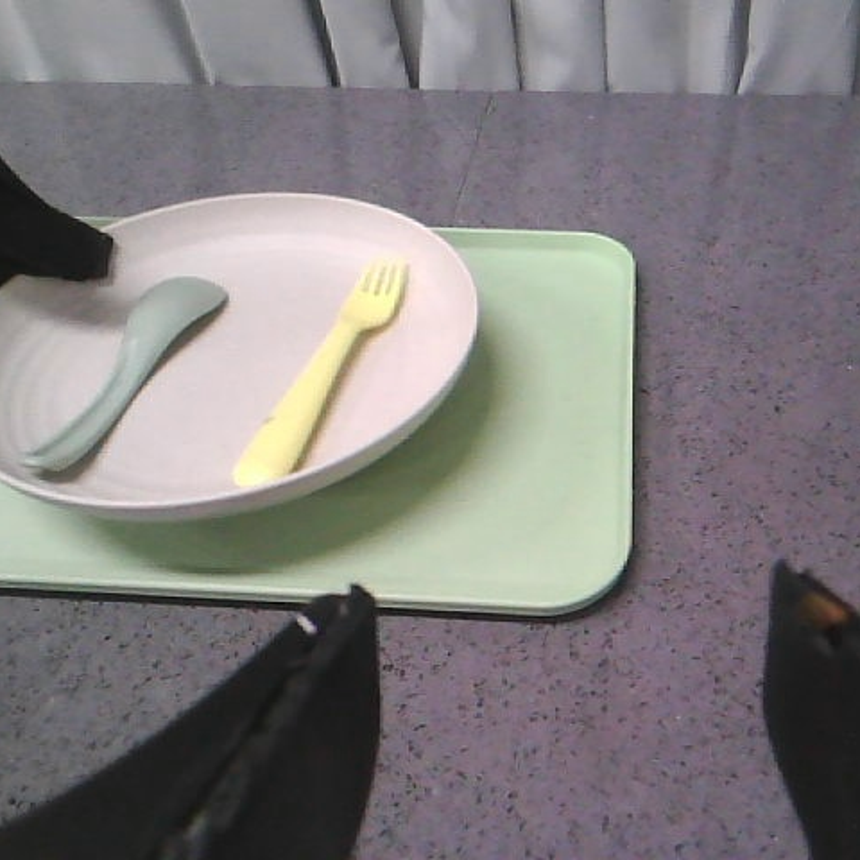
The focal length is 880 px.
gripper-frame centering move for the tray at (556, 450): 0.002 m to the left and 0.088 m down
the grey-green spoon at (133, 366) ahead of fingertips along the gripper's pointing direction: 0.317 m
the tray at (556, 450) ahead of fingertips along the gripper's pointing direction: 0.273 m
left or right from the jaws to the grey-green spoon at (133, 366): Left
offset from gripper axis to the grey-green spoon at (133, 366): 0.210 m to the left and 0.062 m down
